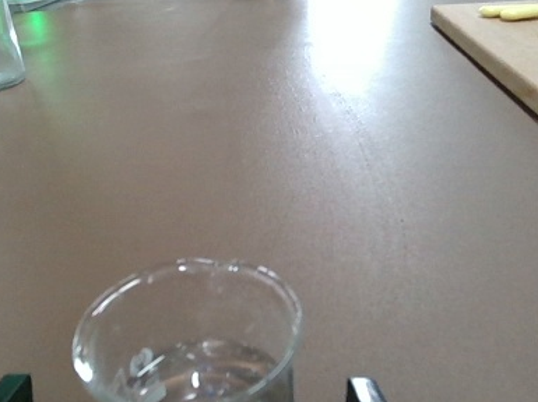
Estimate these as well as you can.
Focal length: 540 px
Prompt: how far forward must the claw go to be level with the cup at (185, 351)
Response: ~16 mm

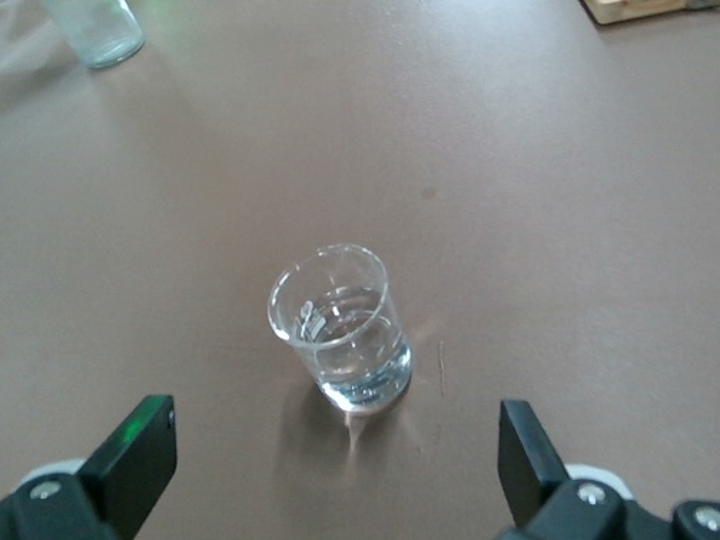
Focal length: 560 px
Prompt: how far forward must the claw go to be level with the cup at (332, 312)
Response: ~84 mm

